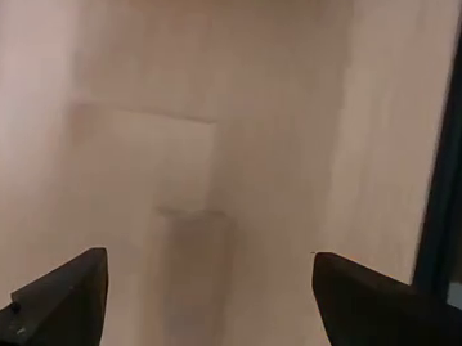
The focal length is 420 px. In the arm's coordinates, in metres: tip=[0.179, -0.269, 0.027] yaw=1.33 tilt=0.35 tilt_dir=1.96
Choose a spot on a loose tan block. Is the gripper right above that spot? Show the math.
Loose tan block: at (192, 268)
Going straight down, the gripper lands at: (175, 243)
Offset right in the image ≈ 0.007 m
Offset up in the image ≈ -0.010 m
Image right, in the arm's axes = (cos(yaw), sin(yaw)) = (cos(1.33), sin(1.33)) = (0.238, 0.971)
Image up, in the arm's axes = (-sin(yaw), cos(yaw)) = (-0.971, 0.238)
Move = offset right × image right + offset up × image up = 0.007 × (0.238, 0.971) + (-0.010) × (-0.971, 0.238) = (0.011, 0.004) m
Target = tip + move = (0.179, -0.269) + (0.011, 0.004) = (0.190, -0.265) m
Length of the move = √(0.011² + 0.004²) = 0.012 m
Lined up (within 0.02 m)? 0.012 < 0.02, so yes
